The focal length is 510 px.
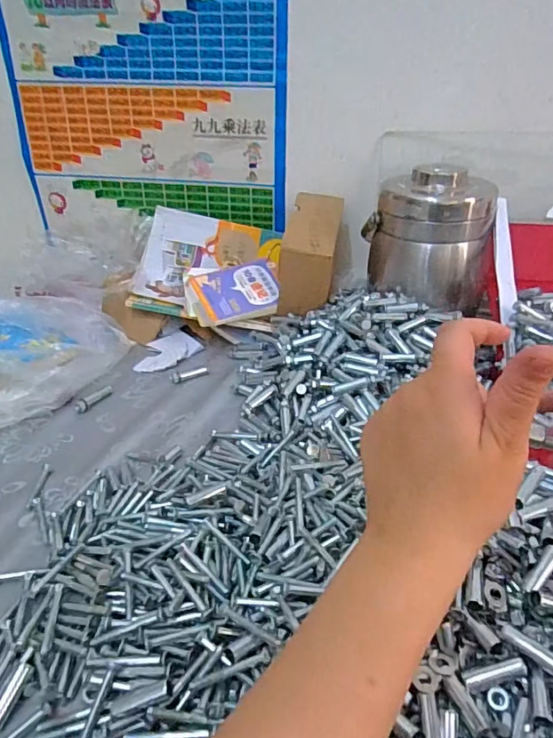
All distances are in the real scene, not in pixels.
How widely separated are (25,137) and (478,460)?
95.9 cm

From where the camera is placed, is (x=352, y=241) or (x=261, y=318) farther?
(x=352, y=241)

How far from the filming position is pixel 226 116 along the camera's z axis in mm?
808

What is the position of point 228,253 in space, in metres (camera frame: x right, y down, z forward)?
(-0.079, -0.187, 0.833)

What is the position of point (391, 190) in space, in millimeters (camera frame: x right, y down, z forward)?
(150, -232, 667)

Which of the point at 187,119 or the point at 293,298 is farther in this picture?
the point at 187,119

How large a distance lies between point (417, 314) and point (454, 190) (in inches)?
6.38

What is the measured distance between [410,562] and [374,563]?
0.017 metres

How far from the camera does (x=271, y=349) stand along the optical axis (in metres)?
0.713

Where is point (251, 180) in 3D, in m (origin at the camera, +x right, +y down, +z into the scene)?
(-0.042, -0.314, 0.853)

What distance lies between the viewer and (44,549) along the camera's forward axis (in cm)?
44.5

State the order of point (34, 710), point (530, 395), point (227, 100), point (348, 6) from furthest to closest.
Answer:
point (227, 100)
point (348, 6)
point (34, 710)
point (530, 395)

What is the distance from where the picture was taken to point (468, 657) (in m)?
0.337

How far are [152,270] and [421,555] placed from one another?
2.220 feet

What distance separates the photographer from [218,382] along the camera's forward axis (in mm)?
672

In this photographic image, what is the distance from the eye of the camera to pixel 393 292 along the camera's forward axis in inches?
26.85

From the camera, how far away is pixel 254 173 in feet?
2.775

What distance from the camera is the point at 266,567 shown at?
39.9 cm

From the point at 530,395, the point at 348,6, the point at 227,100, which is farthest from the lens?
the point at 227,100

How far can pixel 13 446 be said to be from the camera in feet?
1.885

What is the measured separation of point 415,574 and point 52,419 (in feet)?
1.701

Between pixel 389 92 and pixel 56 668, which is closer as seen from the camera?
pixel 56 668

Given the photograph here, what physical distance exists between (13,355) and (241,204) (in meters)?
0.437
